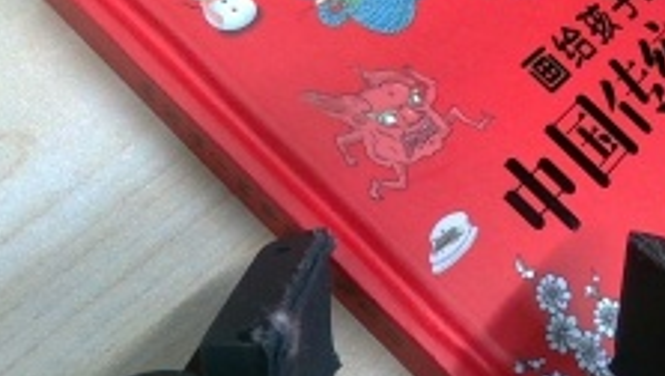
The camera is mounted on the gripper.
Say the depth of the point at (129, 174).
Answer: ~11.5 cm
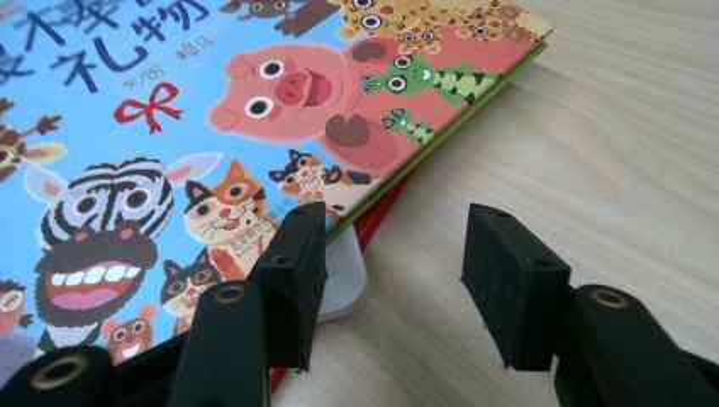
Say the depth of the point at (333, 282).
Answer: ~10.7 cm
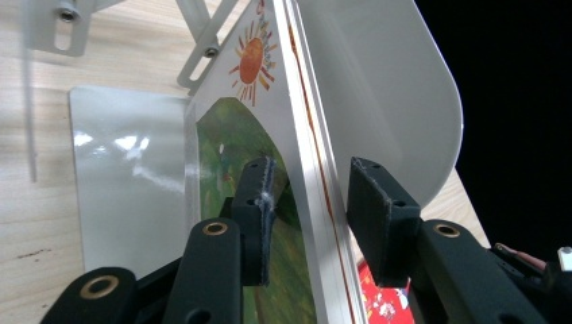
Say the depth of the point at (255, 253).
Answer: ~7.5 cm
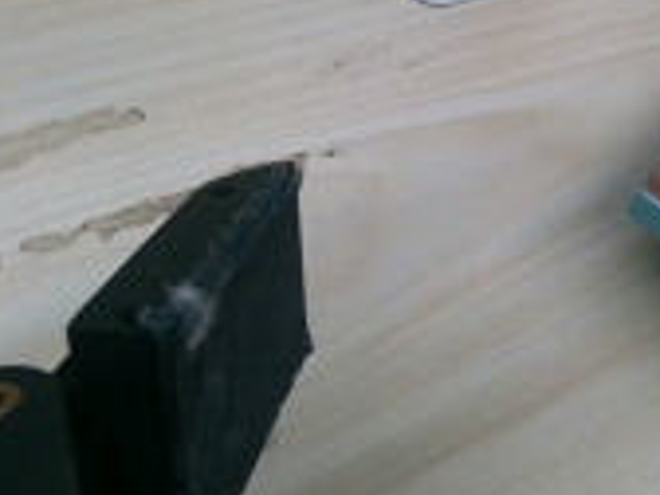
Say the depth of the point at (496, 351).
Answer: ~18.6 cm
